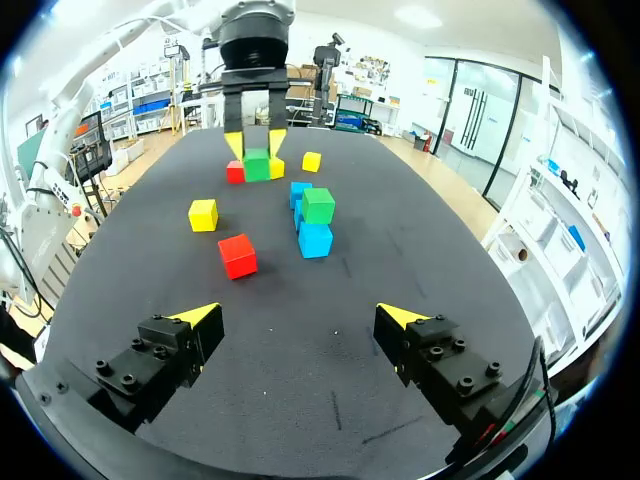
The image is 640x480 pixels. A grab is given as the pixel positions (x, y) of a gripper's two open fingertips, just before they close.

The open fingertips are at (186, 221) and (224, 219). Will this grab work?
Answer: Yes

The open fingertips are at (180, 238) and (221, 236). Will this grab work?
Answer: No

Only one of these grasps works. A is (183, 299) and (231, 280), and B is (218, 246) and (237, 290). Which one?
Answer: B

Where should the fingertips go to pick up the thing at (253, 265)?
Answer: [[214, 270], [261, 254]]

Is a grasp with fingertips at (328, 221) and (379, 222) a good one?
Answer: No

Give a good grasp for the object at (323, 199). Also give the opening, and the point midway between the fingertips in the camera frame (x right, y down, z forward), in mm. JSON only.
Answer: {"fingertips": [[290, 224], [338, 222]], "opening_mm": 56, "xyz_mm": [10, -10, 239]}

